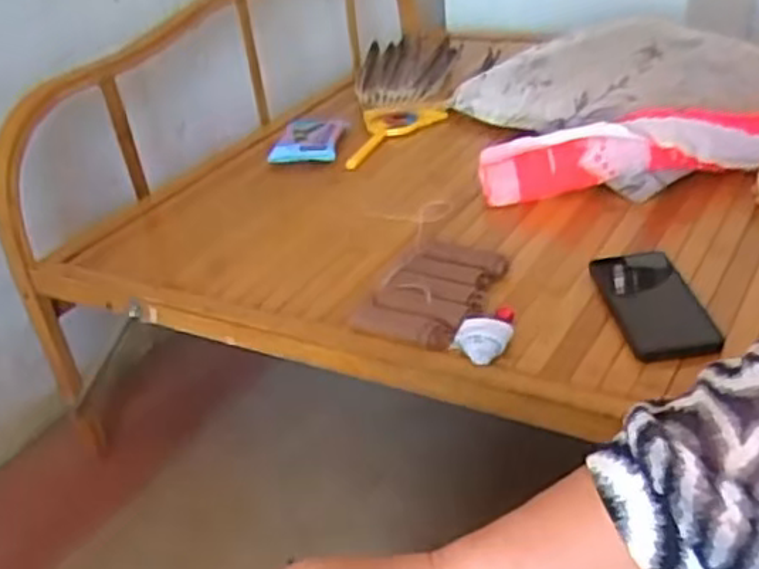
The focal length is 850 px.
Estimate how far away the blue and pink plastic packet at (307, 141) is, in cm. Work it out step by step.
Endpoints: (267, 161), (346, 124)
Physical size ≈ 12.3 cm
Apparent size = √((346 − 267)² + (161 − 124)²) = 87 px
Distance from the camera = focal length × physical size / apparent size = 850 × 12.3 / 87 = 120.2 cm
